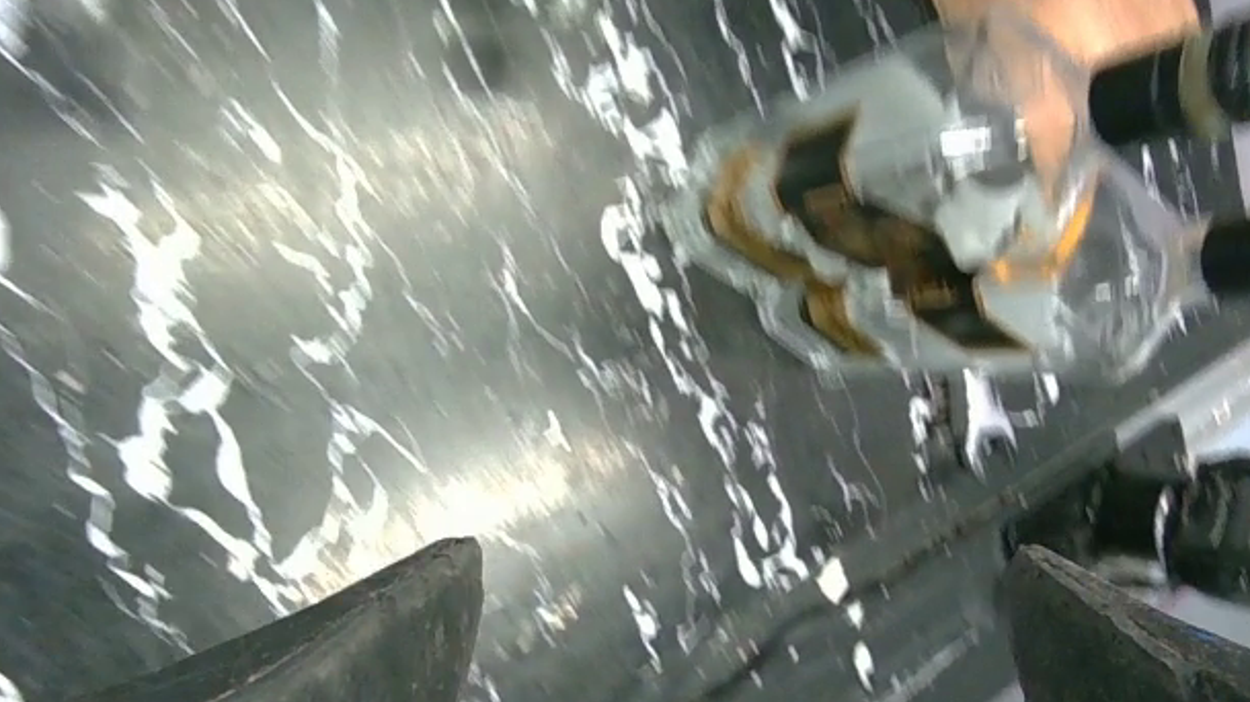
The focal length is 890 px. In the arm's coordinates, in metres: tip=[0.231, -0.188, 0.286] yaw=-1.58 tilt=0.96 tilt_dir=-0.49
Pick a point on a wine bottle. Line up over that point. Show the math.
Wine bottle: at (1232, 76)
Where the gripper would land: (388, 456)
Offset right in the image ≈ 0.147 m
Offset up in the image ≈ 0.108 m
Image right, in the arm's axes = (cos(yaw), sin(yaw)) = (cos(-1.58), sin(-1.58)) = (-0.009, -1.000)
Image up, in the arm's axes = (-sin(yaw), cos(yaw)) = (1.000, -0.009)
Move = offset right × image right + offset up × image up = 0.147 × (-0.009, -1.000) + 0.108 × (1.000, -0.009) = (0.107, -0.148) m
New position = tip + move = (0.231, -0.188) + (0.107, -0.148) = (0.338, -0.336) m
Length of the move = √(0.107² + (-0.148)²) = 0.183 m
Lined up before moving (within 0.02 m)? 0.183 ≥ 0.02, so no
